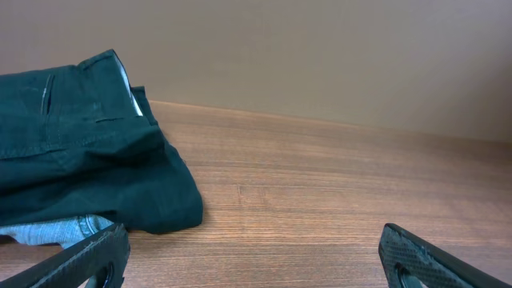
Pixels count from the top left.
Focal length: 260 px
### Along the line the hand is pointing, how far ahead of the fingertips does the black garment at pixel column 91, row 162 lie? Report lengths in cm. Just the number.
14.4

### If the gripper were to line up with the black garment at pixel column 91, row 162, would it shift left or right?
left

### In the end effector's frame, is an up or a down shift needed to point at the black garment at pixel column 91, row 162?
down

